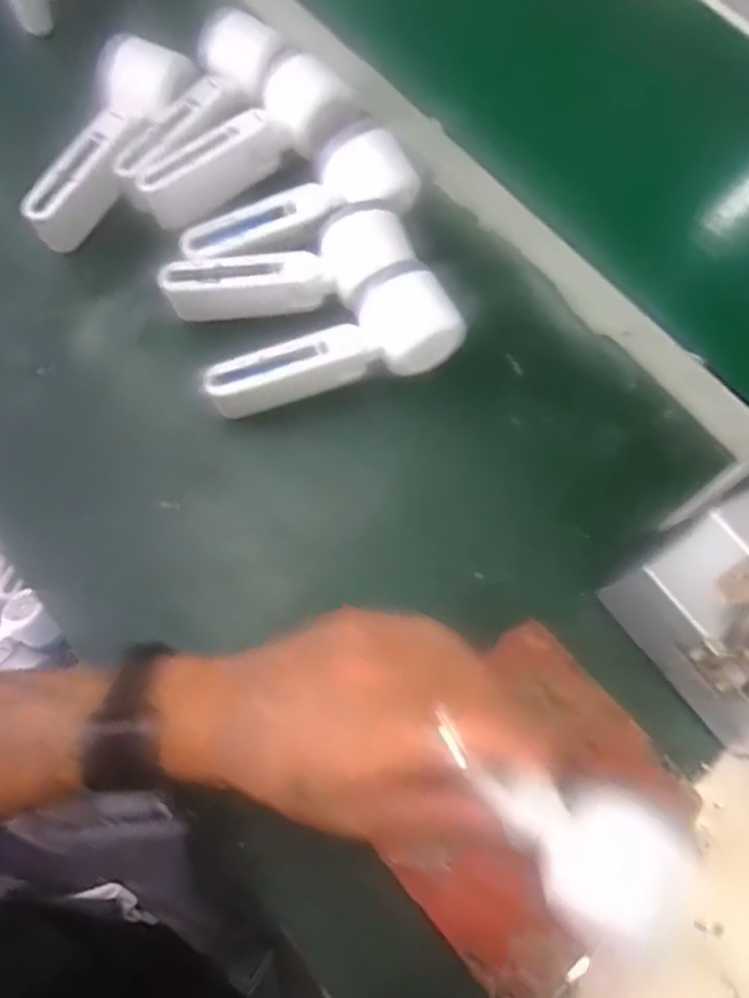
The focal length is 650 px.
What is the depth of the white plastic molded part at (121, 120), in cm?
45.4
